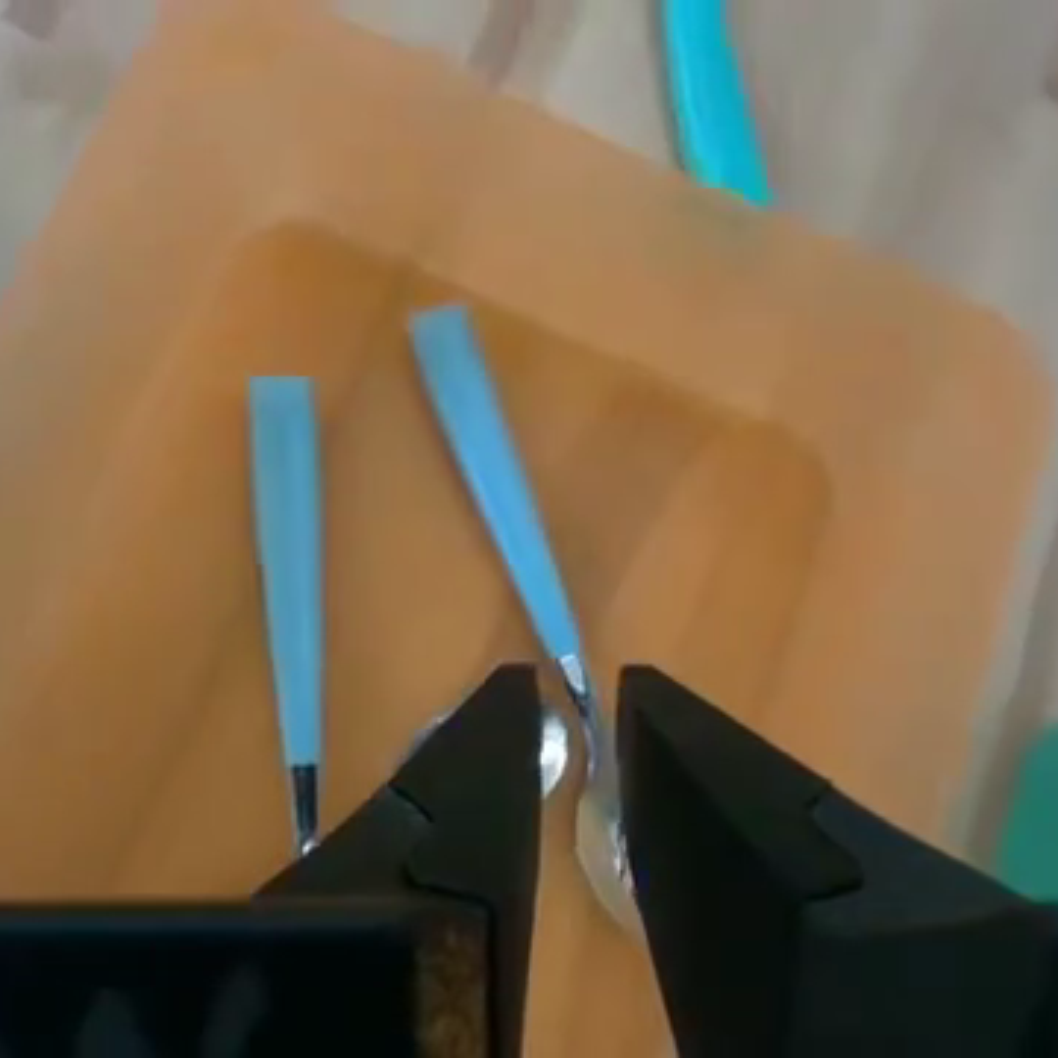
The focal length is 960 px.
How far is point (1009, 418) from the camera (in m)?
0.261
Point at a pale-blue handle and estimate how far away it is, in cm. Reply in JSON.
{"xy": [456, 377], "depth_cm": 23.0}
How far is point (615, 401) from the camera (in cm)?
24.5
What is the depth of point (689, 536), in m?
0.241
